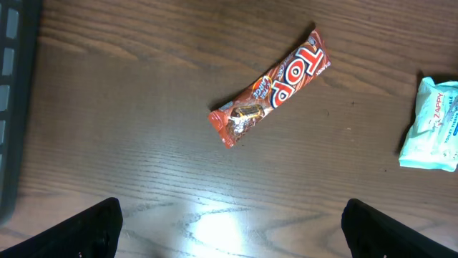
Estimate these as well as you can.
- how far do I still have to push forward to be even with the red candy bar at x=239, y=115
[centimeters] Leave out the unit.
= 19.0
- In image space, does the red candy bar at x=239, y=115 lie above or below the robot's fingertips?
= above
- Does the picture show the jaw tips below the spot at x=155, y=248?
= no
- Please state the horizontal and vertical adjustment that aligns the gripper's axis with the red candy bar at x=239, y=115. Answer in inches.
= right by 0.4, down by 1.4
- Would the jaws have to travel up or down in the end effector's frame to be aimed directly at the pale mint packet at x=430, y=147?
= down
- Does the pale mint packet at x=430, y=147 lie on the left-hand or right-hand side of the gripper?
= right
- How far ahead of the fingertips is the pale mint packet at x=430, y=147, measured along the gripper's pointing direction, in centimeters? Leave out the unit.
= 20.9
